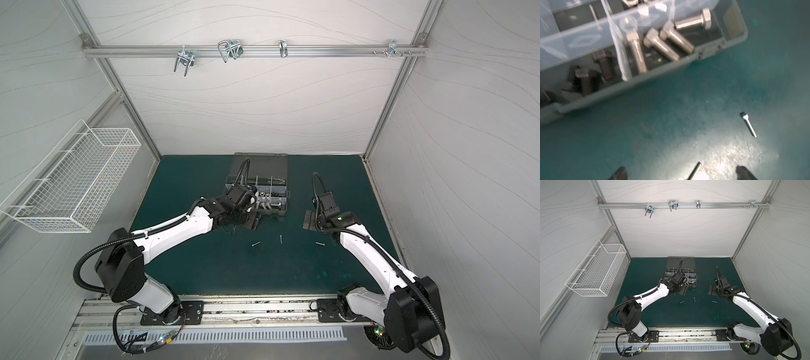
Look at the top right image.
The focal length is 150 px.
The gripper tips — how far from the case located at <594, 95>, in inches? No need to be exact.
5
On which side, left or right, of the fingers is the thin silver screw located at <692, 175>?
right
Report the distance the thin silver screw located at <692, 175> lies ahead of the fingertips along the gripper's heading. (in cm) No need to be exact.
7
